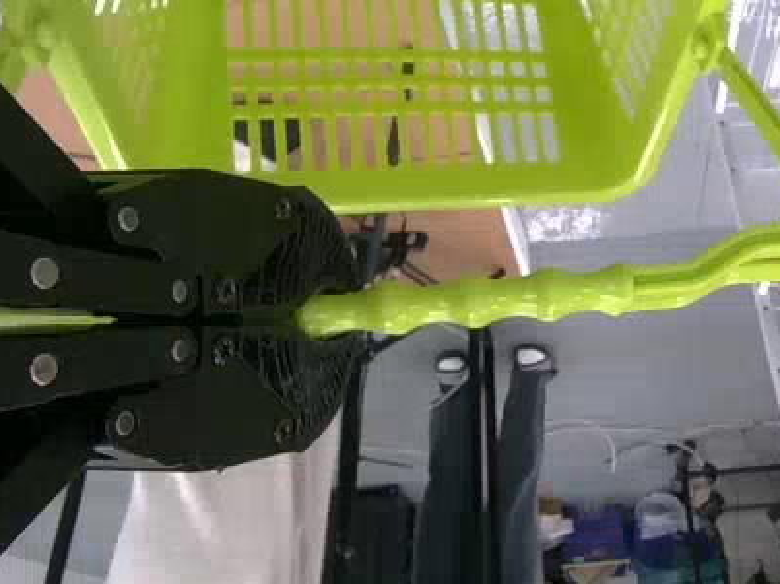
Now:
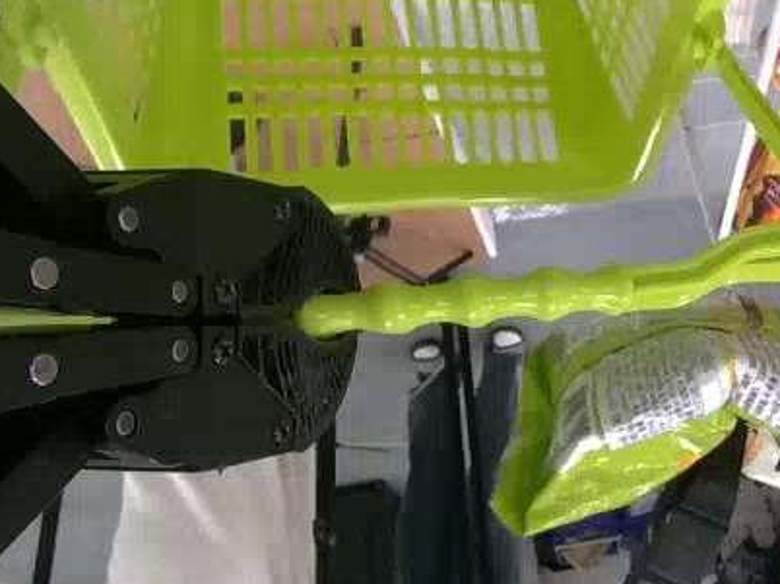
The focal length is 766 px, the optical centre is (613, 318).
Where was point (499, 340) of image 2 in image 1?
[523, 357]
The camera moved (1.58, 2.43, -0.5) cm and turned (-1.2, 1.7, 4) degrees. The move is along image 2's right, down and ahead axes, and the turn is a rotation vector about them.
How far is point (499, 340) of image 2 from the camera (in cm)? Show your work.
In image 1: (523, 357)
Lens distortion: small
Corrected for the turn = (523, 357) rotated by (1.2, -1.7, -4) degrees = (502, 348)
Parallax in y = 348 - 340 = 8 px, too small to triangulate
Depth by eye ~ 233.6 cm
